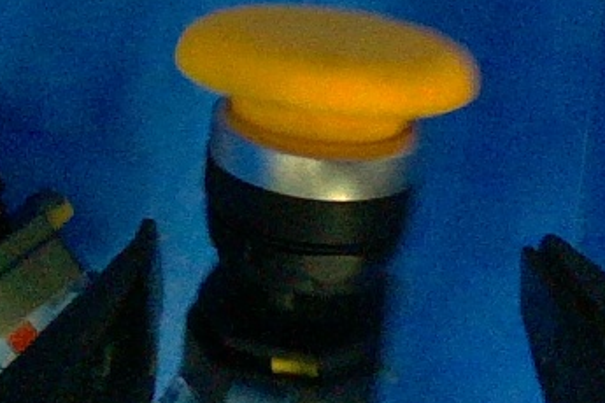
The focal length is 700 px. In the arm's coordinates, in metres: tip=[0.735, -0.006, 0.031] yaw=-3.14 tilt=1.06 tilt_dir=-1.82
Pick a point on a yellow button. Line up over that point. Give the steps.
Yellow button: pixel (327, 128)
Spot straight below the gripper: (338, 257)
Gap right in the image ≈ -0.010 m
Gap up in the image ≈ 0.012 m
Image right, in the arm's axes = (cos(yaw), sin(yaw)) = (cos(-3.14), sin(-3.14)) = (-1.000, -0.002)
Image up, in the arm's axes = (-sin(yaw), cos(yaw)) = (0.002, -1.000)
Move = gap right × image right + gap up × image up = -0.010 × (-1.000, -0.002) + 0.012 × (0.002, -1.000) = (0.010, -0.012) m
Target = tip + move = (0.735, -0.006) + (0.010, -0.012) = (0.745, -0.018) m
Distance to move = √(0.010² + (-0.012)²) = 0.016 m
Already lined up (within 0.02 m)? 0.016 < 0.02, so yes
